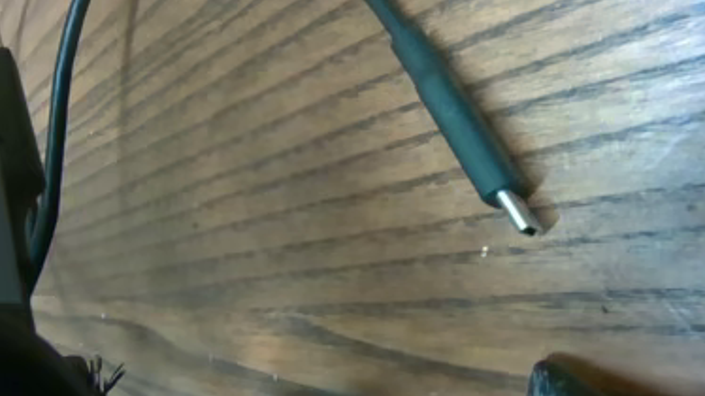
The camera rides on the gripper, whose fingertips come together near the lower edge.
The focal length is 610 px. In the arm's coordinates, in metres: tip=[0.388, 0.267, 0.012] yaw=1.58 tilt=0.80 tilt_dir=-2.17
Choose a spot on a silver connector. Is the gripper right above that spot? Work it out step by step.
Silver connector: pixel (513, 206)
Where the gripper would land: (414, 350)
Gap right in the image ≈ 0.021 m
Gap up in the image ≈ 0.029 m
Image right, in the arm's axes = (cos(yaw), sin(yaw)) = (cos(1.58), sin(1.58)) = (-0.009, 1.000)
Image up, in the arm's axes = (-sin(yaw), cos(yaw)) = (-1.000, -0.009)
Move = gap right * image right + gap up * image up = 0.021 * (-0.009, 1.000) + 0.029 * (-1.000, -0.009) = (-0.029, 0.021) m
Goal = tip + move = (0.388, 0.267) + (-0.029, 0.021) = (0.359, 0.288) m
Length of the move = sqrt((-0.029)^2 + 0.021^2) = 0.036 m
Lined up (within 0.02 m)? 0.036 >= 0.02, so no
